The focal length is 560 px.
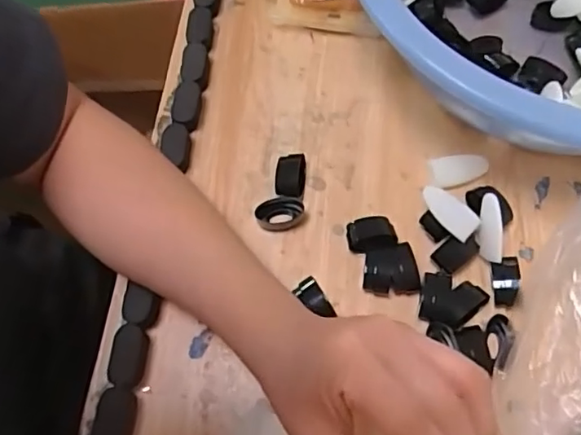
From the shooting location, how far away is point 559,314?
1.180 feet

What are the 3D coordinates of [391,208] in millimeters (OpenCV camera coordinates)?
(74, -7, 403)

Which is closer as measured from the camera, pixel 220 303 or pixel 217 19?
pixel 220 303

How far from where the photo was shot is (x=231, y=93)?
454 mm

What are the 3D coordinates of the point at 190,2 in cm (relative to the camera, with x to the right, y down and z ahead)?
(-8.5, -18.3, 46.7)

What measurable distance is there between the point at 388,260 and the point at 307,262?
56 mm

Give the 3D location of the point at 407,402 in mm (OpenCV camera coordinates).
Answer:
(49, 76, 233)

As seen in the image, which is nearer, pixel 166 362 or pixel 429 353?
pixel 429 353

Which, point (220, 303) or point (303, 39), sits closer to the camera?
point (220, 303)

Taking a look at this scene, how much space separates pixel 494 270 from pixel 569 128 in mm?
112

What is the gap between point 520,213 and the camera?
1.323ft

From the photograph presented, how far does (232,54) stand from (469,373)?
32.8 centimetres

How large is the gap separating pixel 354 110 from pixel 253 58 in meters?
0.102

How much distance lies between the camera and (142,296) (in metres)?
0.364

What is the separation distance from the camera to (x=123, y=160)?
0.356 metres

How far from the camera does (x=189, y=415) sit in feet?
1.178

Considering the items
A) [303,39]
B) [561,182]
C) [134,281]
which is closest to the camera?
[134,281]

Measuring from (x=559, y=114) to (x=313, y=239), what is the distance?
0.179 meters

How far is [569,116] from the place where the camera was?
0.989ft

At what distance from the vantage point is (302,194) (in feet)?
1.322

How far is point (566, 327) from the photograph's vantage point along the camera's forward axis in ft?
1.171

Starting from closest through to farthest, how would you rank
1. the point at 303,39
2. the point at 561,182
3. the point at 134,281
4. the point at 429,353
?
the point at 429,353 < the point at 134,281 < the point at 561,182 < the point at 303,39

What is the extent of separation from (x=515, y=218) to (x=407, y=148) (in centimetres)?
9.4
